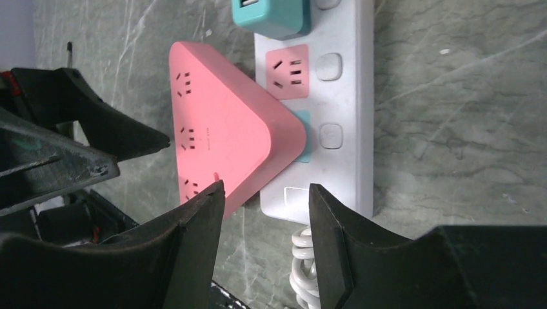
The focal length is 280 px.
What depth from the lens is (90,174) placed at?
7.21 inches

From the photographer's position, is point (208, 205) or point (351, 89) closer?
point (208, 205)

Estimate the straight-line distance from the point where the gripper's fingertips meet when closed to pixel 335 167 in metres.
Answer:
0.048

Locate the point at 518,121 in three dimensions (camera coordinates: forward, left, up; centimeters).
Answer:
(14.3, -12.4, 1.6)

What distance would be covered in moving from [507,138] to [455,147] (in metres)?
0.024

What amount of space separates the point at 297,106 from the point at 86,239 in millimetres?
441

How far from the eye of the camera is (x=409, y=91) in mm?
171

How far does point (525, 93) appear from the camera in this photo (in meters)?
0.140

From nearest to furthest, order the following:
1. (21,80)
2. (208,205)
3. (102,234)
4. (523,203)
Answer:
(208,205) < (523,203) < (21,80) < (102,234)

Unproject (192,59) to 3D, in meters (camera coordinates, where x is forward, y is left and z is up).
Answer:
(0.200, 0.062, 0.067)

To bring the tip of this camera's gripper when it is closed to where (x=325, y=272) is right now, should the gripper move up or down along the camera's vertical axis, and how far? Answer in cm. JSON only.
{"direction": "down", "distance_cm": 2.2}

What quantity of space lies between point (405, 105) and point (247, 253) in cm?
19.3

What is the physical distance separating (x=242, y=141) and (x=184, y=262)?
96 millimetres

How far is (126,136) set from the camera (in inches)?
10.61

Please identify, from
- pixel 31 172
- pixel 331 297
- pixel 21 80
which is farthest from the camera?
pixel 21 80

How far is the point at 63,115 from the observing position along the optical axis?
0.255 m

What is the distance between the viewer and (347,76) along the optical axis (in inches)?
6.32

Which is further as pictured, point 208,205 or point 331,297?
point 208,205

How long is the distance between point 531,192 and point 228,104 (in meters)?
0.175

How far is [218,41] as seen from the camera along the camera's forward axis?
0.259 m

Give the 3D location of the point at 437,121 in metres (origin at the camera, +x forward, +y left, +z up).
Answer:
(0.165, -0.094, 0.019)

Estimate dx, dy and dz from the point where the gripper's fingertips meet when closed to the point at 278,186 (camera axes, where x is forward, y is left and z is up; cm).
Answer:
(5.0, -0.6, -0.5)

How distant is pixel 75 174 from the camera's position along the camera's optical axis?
0.598 feet

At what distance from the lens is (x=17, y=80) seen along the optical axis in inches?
8.70

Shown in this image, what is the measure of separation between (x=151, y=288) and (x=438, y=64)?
0.176 m

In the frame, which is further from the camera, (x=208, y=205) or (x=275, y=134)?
(x=275, y=134)

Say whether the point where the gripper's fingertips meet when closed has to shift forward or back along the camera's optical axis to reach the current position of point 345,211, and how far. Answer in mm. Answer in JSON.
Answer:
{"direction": "back", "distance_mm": 50}
